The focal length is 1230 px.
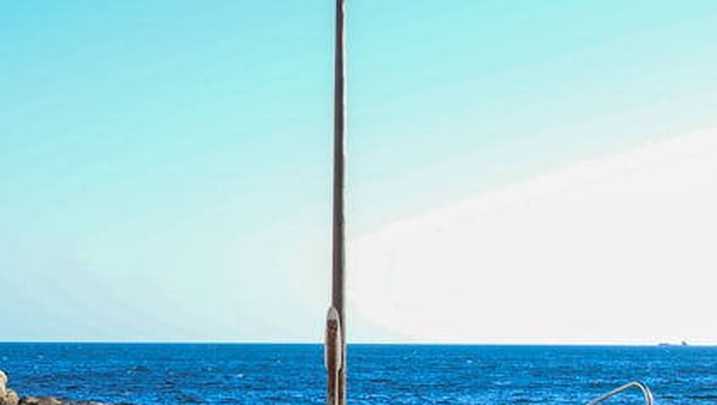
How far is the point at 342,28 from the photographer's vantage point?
10799 mm

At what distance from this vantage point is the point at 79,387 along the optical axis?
76575 millimetres

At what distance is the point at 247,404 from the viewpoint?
65176 mm

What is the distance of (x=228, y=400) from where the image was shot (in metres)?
68.1

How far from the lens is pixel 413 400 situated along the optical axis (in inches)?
2731

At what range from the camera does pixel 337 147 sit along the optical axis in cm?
1048
